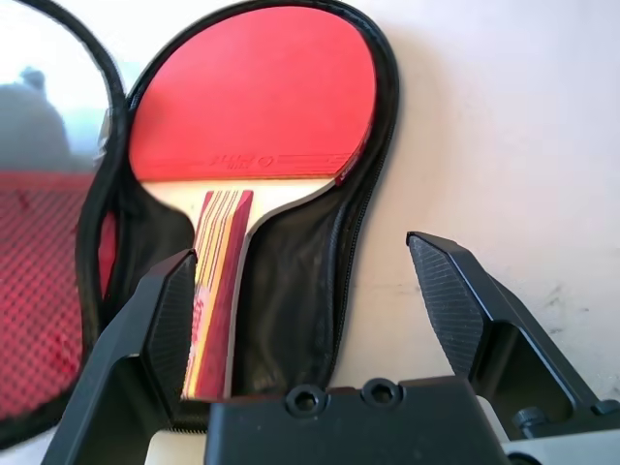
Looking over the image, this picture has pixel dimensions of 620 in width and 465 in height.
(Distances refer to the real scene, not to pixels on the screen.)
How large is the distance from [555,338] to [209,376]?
0.15 metres

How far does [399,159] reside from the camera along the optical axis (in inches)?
8.03

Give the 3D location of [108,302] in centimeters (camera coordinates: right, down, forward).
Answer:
(-10.1, 3.6, 19.5)

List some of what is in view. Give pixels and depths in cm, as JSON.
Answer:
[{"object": "open case", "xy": [329, 281], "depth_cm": 18.0}, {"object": "ping-pong paddle", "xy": [253, 98], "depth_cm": 22.2}]

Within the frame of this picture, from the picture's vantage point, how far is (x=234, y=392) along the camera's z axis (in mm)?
175

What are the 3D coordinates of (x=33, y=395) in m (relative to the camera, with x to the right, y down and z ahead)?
(-0.121, 0.073, 0.169)

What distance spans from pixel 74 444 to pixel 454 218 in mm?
172

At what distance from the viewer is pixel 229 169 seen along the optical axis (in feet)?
0.68

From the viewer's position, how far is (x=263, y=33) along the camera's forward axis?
0.24 meters

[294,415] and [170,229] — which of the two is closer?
[294,415]

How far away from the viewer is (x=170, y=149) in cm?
22.2

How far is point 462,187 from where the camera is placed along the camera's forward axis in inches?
7.53

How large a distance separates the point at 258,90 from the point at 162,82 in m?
0.07

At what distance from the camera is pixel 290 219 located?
198mm

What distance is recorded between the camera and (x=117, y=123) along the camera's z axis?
22.7 centimetres

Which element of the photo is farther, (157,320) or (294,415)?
(157,320)

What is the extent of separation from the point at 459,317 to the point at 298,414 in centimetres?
5.5

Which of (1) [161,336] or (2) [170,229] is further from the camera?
(2) [170,229]
